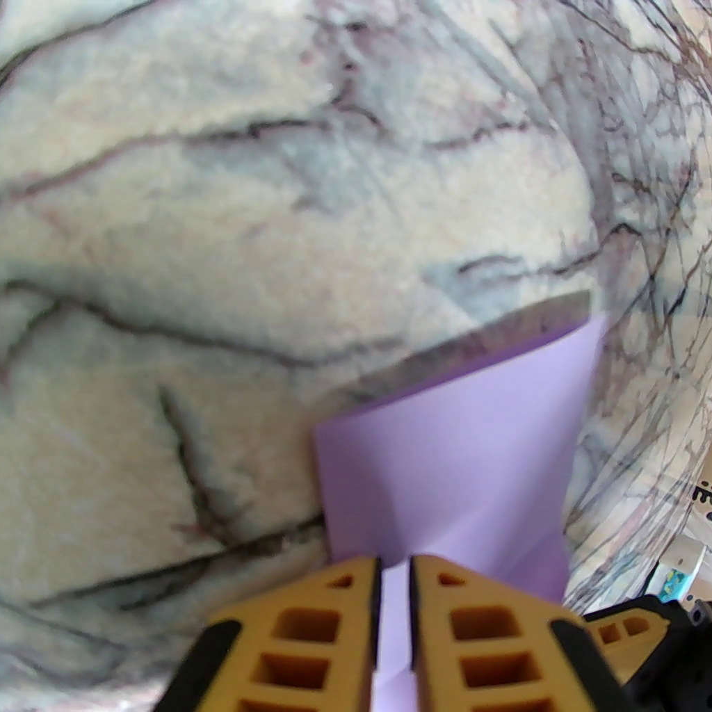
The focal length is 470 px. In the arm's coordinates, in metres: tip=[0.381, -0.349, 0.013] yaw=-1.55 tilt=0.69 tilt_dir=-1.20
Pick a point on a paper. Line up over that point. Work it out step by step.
Paper: pixel (457, 468)
Spot straight below the gripper: (369, 554)
Offset right in the picture ≈ 0.025 m
Offset up in the picture ≈ 0.012 m
Picture right, in the arm's axes = (cos(yaw), sin(yaw)) = (cos(-1.55), sin(-1.55)) = (0.021, -1.000)
Picture up, in the arm's axes = (-sin(yaw), cos(yaw)) = (1.000, 0.021)
Move = offset right × picture right + offset up × picture up = 0.025 × (0.021, -1.000) + 0.012 × (1.000, 0.021) = (0.013, -0.025) m
Goal = tip + move = (0.381, -0.349) + (0.013, -0.025) = (0.394, -0.374) m
Distance to move = √(0.013² + (-0.025)²) = 0.028 m
Lined up before the move (within 0.02 m)? 0.028 ≥ 0.02, so no
